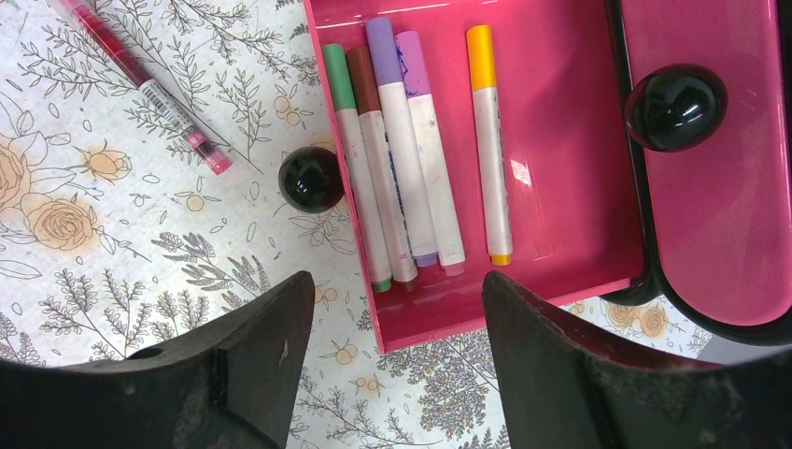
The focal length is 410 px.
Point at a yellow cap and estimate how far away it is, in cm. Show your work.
Pixel: (479, 33)
Edges: (477, 25), (484, 88)
Size in the image = √((484 − 477)² + (88 − 25)²) = 63 px
Actual size ≈ 3.0 cm
Distance = focal length × actual size / size in the image = 410 × 3.0 / 63 = 19.5 cm
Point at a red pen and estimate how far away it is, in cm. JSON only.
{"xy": [141, 79], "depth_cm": 21.1}
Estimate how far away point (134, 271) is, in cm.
22.5
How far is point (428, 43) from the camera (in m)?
0.20
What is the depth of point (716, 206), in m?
0.15
